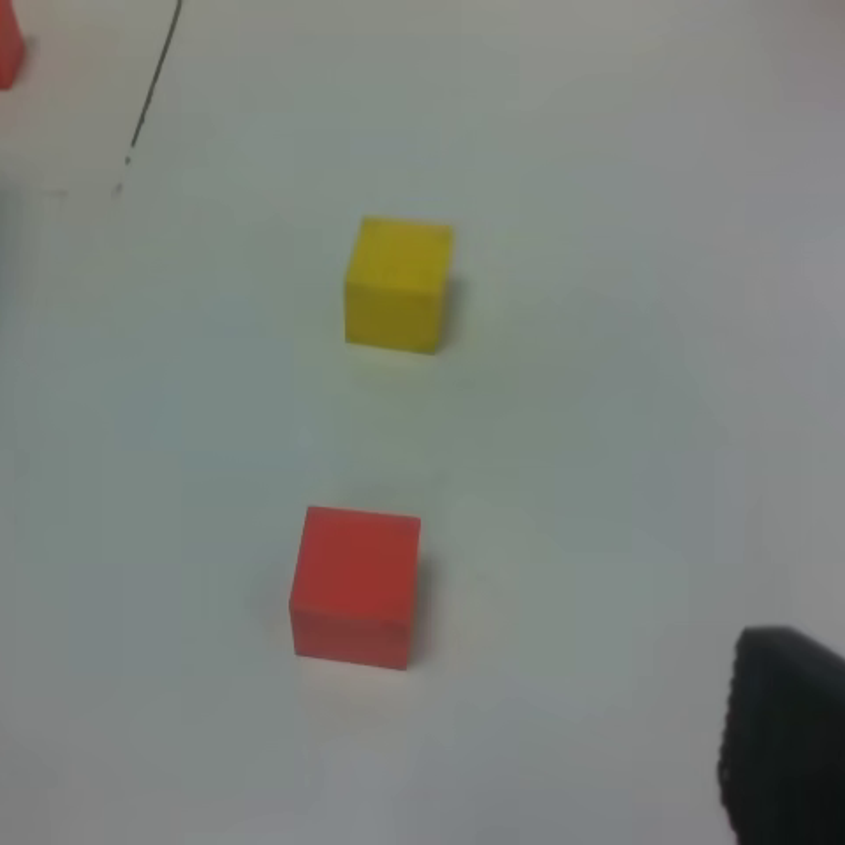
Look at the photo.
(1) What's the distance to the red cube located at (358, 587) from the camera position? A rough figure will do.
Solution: About 36 cm
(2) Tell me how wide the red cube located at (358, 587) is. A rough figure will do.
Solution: About 4 cm
